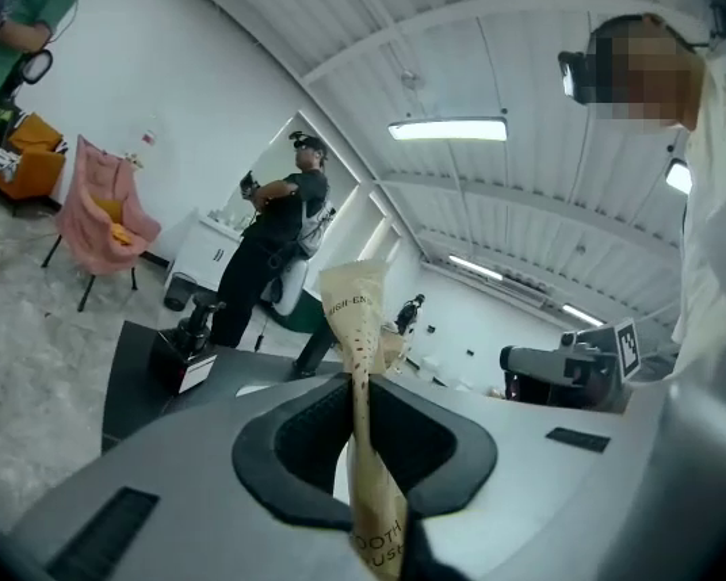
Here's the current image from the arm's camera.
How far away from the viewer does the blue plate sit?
not visible
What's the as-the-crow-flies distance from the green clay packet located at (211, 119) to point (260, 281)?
not in this picture
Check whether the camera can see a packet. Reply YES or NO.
YES
